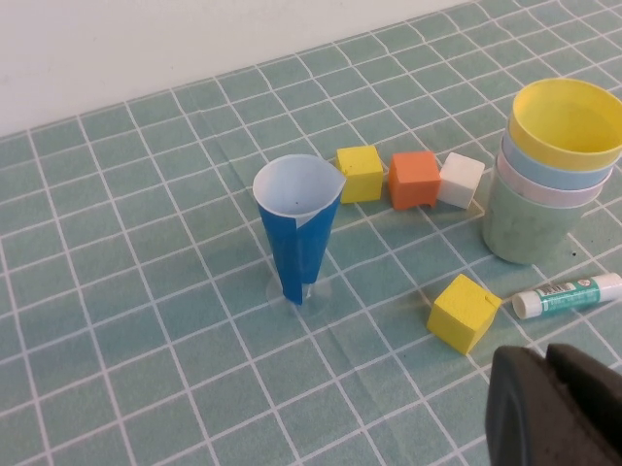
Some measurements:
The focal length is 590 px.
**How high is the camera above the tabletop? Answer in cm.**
The camera is 38.7 cm above the tabletop.

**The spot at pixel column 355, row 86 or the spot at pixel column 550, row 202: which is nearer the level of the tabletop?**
Of the spot at pixel column 355, row 86 and the spot at pixel column 550, row 202, the spot at pixel column 355, row 86 is lower.

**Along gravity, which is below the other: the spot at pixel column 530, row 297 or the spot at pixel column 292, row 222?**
Of the spot at pixel column 530, row 297 and the spot at pixel column 292, row 222, the spot at pixel column 530, row 297 is lower.

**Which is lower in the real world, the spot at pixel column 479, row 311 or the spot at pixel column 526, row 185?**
Of the spot at pixel column 479, row 311 and the spot at pixel column 526, row 185, the spot at pixel column 479, row 311 is lower.

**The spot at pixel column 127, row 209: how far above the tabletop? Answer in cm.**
Relative to the tabletop, the height of the spot at pixel column 127, row 209 is 0.0 cm.

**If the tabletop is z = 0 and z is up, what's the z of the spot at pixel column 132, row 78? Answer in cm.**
Relative to the tabletop, the height of the spot at pixel column 132, row 78 is 2.1 cm.

